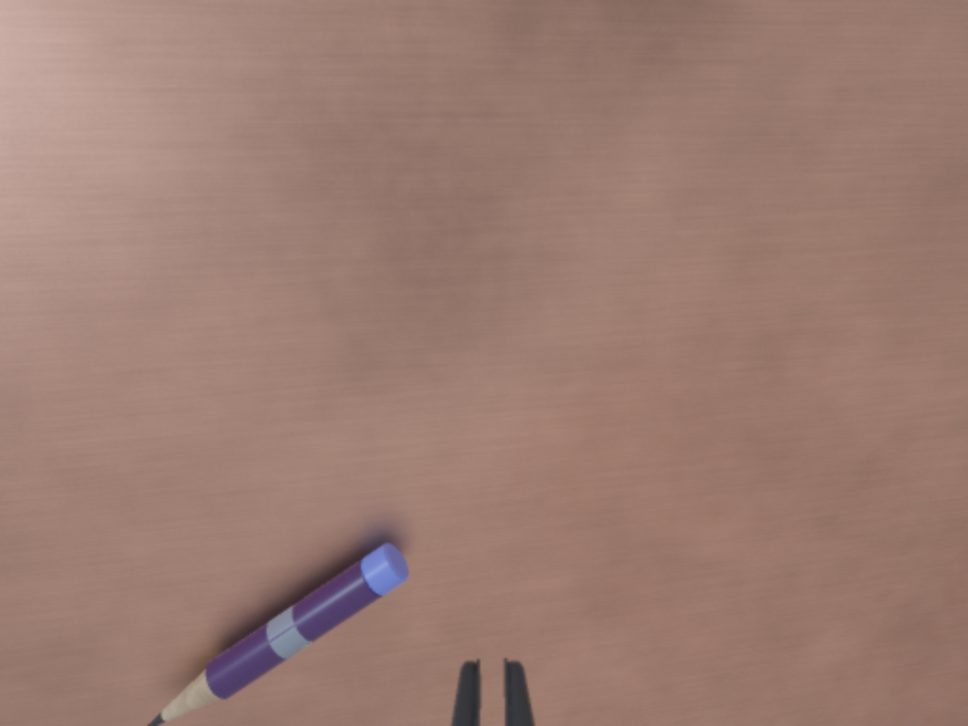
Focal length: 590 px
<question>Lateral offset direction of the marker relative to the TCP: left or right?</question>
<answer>left</answer>
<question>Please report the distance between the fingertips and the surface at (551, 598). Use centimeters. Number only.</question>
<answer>17.9</answer>
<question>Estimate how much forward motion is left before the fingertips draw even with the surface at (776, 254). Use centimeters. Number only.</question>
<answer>15.1</answer>
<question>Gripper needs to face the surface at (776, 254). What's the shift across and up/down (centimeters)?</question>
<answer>11.0 to the right; 4.8 up</answer>
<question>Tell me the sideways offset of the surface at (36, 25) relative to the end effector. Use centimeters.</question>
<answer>12.6 to the left</answer>
